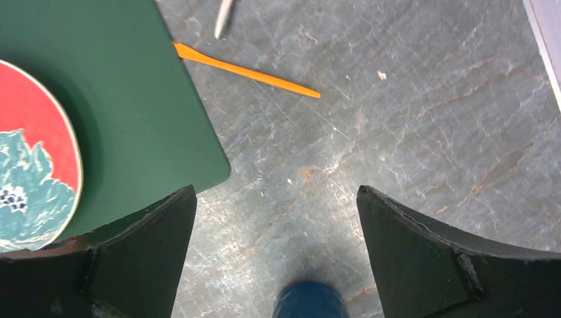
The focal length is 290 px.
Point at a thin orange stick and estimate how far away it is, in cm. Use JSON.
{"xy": [188, 53], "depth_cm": 29.3}
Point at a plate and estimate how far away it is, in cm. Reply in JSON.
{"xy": [42, 172], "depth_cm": 30.6}
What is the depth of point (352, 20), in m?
0.28
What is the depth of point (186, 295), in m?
0.33
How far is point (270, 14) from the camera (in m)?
0.29
